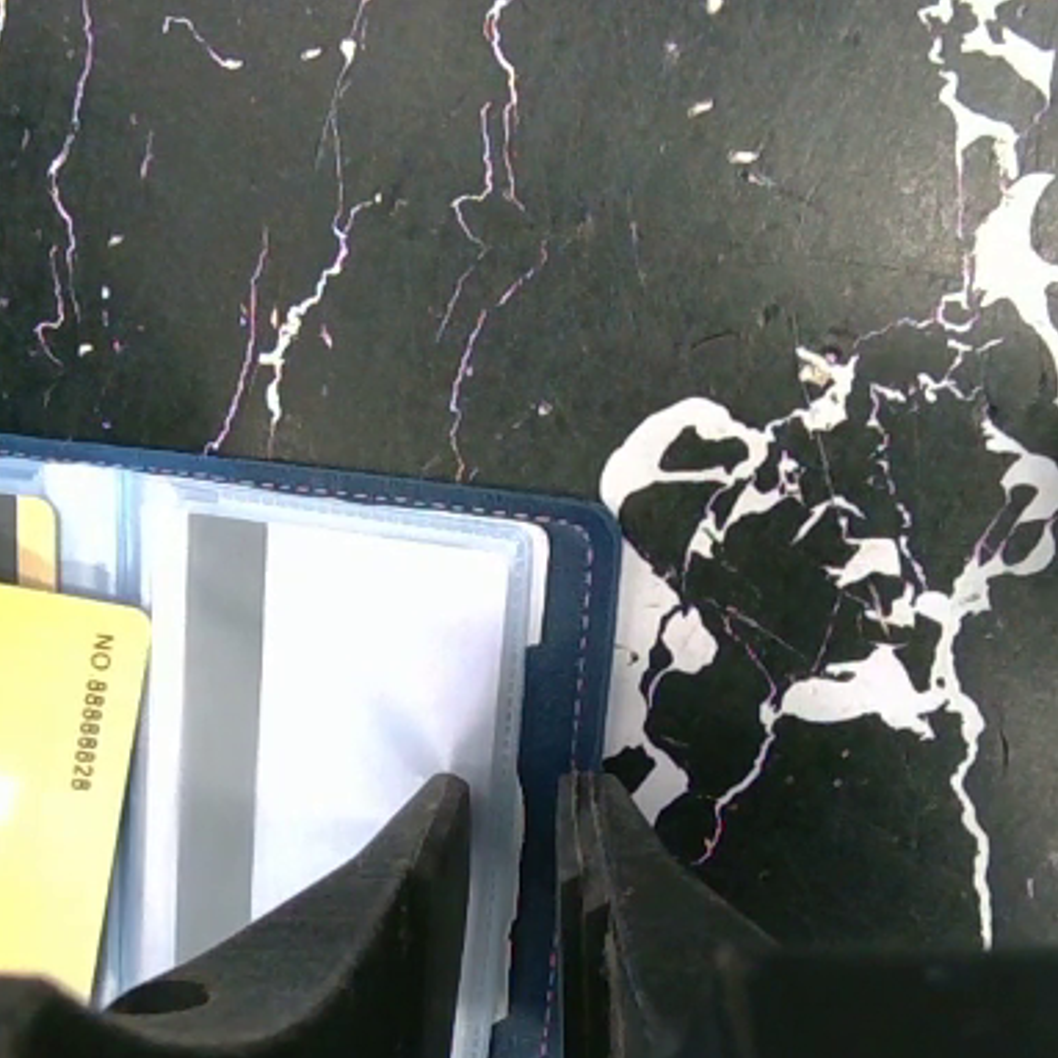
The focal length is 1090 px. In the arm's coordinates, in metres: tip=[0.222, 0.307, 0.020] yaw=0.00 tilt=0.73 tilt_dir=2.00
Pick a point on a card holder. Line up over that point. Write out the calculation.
Card holder: pixel (410, 625)
Spot straight below the gripper: (521, 787)
Gap right in the image ~ -0.016 m
Gap up in the image ~ 0.021 m
Image right, in the arm's axes = (cos(yaw), sin(yaw)) = (cos(0.00), sin(0.00)) = (1.000, 0.000)
Image up, in the arm's axes = (-sin(yaw), cos(yaw)) = (0.000, 1.000)
Move = gap right * image right + gap up * image up = -0.016 * (1.000, 0.000) + 0.021 * (0.000, 1.000) = (-0.016, 0.021) m
Target = tip + move = (0.222, 0.307) + (-0.016, 0.021) = (0.206, 0.328) m
Distance to move = sqrt((-0.016)**2 + 0.021**2) = 0.026 m
Lined up to begin with (within 0.02 m)? 0.026 >= 0.02, so no
